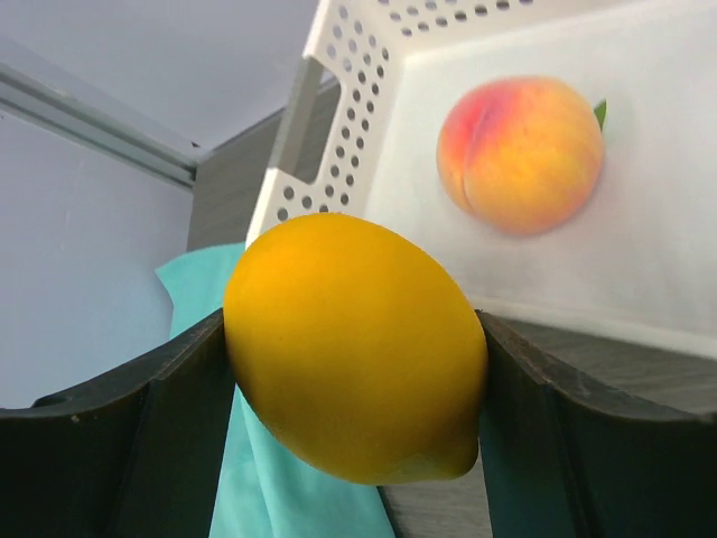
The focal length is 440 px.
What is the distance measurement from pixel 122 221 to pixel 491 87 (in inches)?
17.43

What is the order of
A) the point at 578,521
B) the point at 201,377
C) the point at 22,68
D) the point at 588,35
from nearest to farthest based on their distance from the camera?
the point at 578,521 < the point at 201,377 < the point at 588,35 < the point at 22,68

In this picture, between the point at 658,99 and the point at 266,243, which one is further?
the point at 658,99

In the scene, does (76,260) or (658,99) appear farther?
(76,260)

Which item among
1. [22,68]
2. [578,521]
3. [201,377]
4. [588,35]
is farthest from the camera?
[22,68]

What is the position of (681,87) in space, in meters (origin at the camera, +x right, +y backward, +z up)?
(0.162, -0.218, 0.092)

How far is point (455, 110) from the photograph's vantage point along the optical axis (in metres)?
0.221

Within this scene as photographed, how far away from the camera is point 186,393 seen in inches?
3.86

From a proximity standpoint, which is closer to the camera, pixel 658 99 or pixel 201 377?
pixel 201 377

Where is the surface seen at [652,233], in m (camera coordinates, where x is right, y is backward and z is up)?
(0.142, -0.210, 0.018)

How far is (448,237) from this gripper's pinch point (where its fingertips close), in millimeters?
147

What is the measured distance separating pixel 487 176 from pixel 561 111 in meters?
0.040

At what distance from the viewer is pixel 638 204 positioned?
217 millimetres

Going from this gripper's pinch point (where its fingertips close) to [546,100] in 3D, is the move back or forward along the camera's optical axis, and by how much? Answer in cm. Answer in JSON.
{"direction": "forward", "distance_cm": 3.9}

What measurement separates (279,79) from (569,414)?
0.436 metres

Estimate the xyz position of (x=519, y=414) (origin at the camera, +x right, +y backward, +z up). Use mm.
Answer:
(35, -96, -31)

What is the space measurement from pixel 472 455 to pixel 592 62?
9.52 inches

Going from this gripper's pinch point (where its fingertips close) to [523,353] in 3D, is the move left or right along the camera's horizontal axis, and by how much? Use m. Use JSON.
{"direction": "right", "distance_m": 0.042}

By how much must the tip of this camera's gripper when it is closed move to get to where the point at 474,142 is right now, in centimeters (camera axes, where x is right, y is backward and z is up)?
(5.6, -5.4, 7.6)

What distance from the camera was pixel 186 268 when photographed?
464 mm

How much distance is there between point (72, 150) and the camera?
46.8 cm

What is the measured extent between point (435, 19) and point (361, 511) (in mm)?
318

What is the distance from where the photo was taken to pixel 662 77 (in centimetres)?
22.5

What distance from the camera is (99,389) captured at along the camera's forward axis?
0.266 feet

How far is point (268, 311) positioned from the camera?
0.105 m

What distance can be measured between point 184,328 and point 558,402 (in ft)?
1.398

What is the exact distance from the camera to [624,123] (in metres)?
0.231
